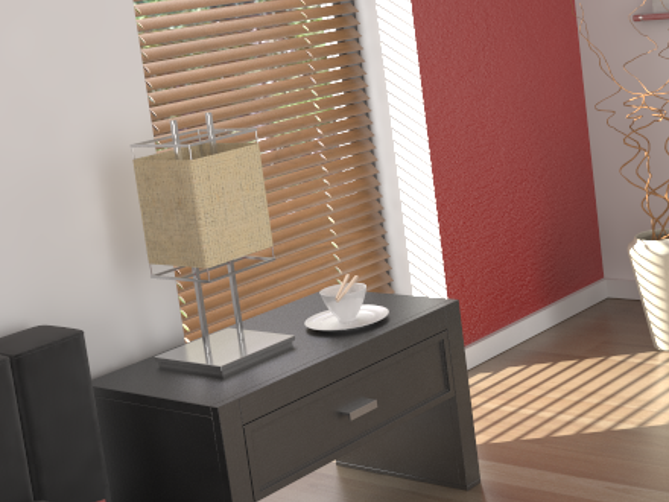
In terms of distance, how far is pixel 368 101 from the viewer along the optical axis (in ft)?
12.5

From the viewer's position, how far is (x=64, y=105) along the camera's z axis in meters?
2.73

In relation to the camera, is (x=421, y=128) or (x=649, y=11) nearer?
(x=421, y=128)

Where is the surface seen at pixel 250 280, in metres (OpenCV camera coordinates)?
(-0.21, 0.07, 3.48)

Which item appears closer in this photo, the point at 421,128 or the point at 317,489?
the point at 317,489

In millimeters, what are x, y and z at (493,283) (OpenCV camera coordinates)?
(465, 96, 3943)

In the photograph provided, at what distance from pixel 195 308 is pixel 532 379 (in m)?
0.95

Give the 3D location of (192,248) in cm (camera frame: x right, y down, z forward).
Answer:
(-27, -1, 264)

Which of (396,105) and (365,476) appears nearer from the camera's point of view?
(365,476)

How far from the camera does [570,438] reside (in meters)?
3.21

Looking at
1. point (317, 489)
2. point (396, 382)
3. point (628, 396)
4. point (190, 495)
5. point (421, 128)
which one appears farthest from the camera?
point (421, 128)

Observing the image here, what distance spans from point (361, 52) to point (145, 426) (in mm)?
1512

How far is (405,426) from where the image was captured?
10.2 feet

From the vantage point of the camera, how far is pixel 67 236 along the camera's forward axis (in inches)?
109

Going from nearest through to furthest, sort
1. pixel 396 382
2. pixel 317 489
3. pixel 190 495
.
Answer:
pixel 190 495 → pixel 396 382 → pixel 317 489

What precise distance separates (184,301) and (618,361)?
122 centimetres

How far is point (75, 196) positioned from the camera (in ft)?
9.07

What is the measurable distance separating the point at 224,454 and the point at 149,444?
0.70 ft

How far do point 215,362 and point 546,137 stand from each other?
1.77 metres

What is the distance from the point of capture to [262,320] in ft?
9.94

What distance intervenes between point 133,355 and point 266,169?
2.62ft

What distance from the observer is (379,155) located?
384cm

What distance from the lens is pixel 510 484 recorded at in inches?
118
